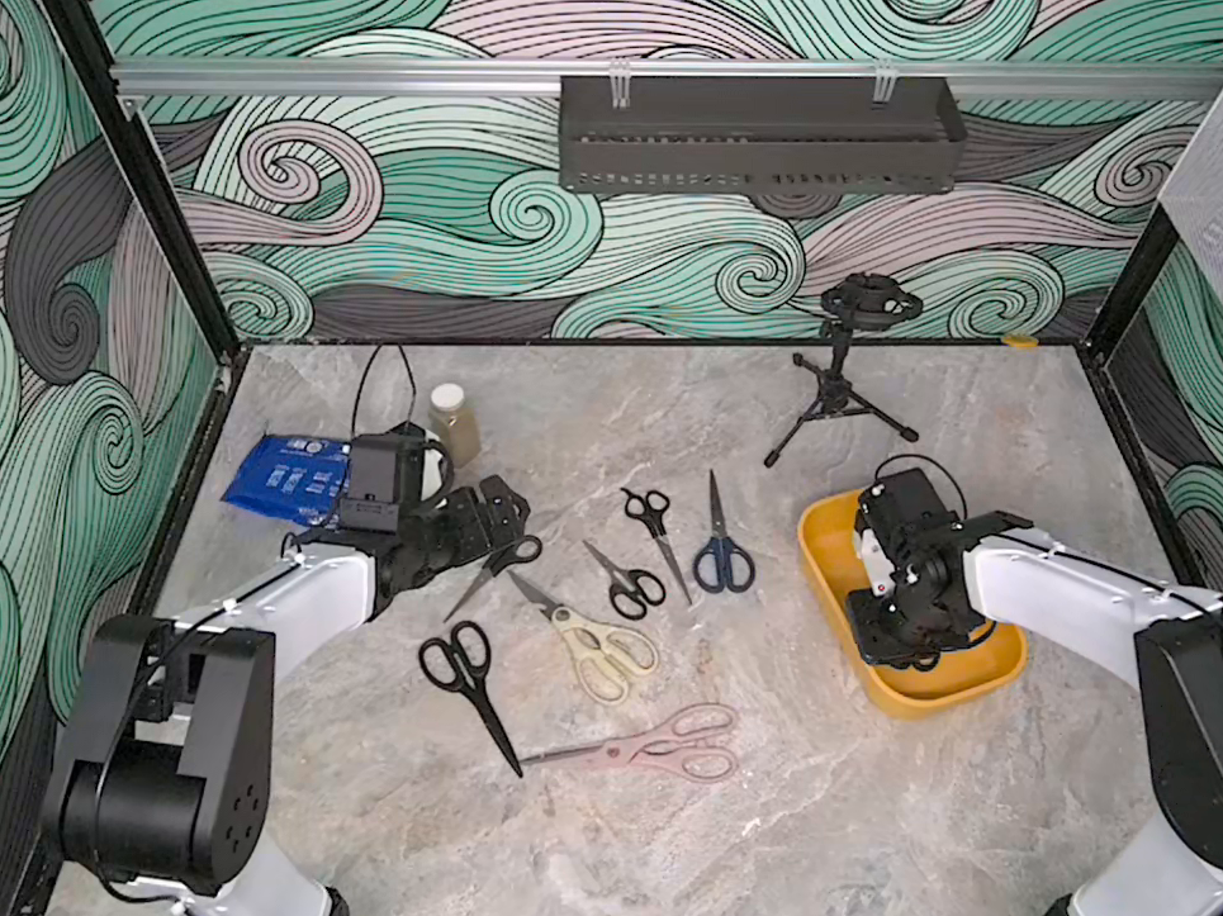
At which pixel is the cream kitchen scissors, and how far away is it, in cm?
(602, 656), 93.8 cm
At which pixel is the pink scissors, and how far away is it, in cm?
(679, 744), 88.5 cm
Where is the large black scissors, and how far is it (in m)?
(460, 663), 0.941 m
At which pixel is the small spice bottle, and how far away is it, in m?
(456, 425), 1.048 m
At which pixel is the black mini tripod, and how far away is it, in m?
(864, 302), 0.887 m
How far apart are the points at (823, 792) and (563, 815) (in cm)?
24.3
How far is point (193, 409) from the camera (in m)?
1.203
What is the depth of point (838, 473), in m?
1.102
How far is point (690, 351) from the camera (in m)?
1.235
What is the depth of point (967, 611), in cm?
68.5
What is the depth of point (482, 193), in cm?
110.9
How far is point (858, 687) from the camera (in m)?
0.927
